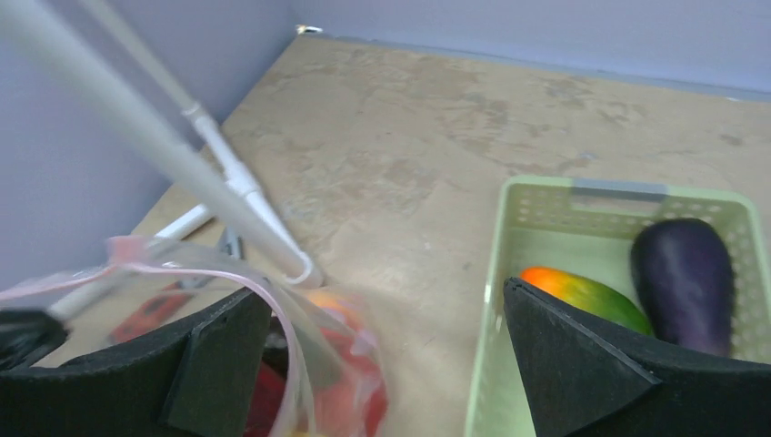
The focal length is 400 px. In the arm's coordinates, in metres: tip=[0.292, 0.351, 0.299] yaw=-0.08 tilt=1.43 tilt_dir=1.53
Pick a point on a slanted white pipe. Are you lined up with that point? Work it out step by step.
Slanted white pipe: at (30, 23)
Where the gripper would land if it went straight down: (455, 418)
Gap right in the image ≈ -0.151 m
Gap up in the image ≈ 0.114 m
Image right, in the arm's axes = (cos(yaw), sin(yaw)) = (cos(-0.08), sin(-0.08)) = (0.997, -0.080)
Image up, in the arm's axes = (-sin(yaw), cos(yaw)) = (0.080, 0.997)
Move = gap right × image right + gap up × image up = -0.151 × (0.997, -0.080) + 0.114 × (0.080, 0.997) = (-0.141, 0.126) m
Target = tip + move = (0.292, 0.351) + (-0.141, 0.126) = (0.151, 0.477) m
Length of the move = √((-0.141)² + 0.126²) = 0.189 m
Lined up (within 0.02 m)? 0.189 ≥ 0.02, so no
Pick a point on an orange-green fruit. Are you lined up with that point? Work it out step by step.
Orange-green fruit: at (574, 289)
Where the gripper would land if it went straight down: (455, 418)
Gap right in the image ≈ 0.120 m
Gap up in the image ≈ 0.092 m
Image right, in the arm's axes = (cos(yaw), sin(yaw)) = (cos(-0.08), sin(-0.08)) = (0.997, -0.080)
Image up, in the arm's axes = (-sin(yaw), cos(yaw)) = (0.080, 0.997)
Move = gap right × image right + gap up × image up = 0.120 × (0.997, -0.080) + 0.092 × (0.080, 0.997) = (0.127, 0.082) m
Target = tip + move = (0.292, 0.351) + (0.127, 0.082) = (0.419, 0.433) m
Length of the move = √(0.127² + 0.082²) = 0.151 m
Lined up (within 0.02 m)? 0.151 ≥ 0.02, so no
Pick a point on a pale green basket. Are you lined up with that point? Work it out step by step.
Pale green basket: at (571, 220)
Where the gripper would land if it went straight down: (455, 418)
Gap right in the image ≈ 0.141 m
Gap up in the image ≈ 0.179 m
Image right, in the arm's axes = (cos(yaw), sin(yaw)) = (cos(-0.08), sin(-0.08)) = (0.997, -0.080)
Image up, in the arm's axes = (-sin(yaw), cos(yaw)) = (0.080, 0.997)
Move = gap right × image right + gap up × image up = 0.141 × (0.997, -0.080) + 0.179 × (0.080, 0.997) = (0.155, 0.167) m
Target = tip + move = (0.292, 0.351) + (0.155, 0.167) = (0.447, 0.518) m
Length of the move = √(0.155² + 0.167²) = 0.228 m
Lined up (within 0.02 m)? 0.228 ≥ 0.02, so no
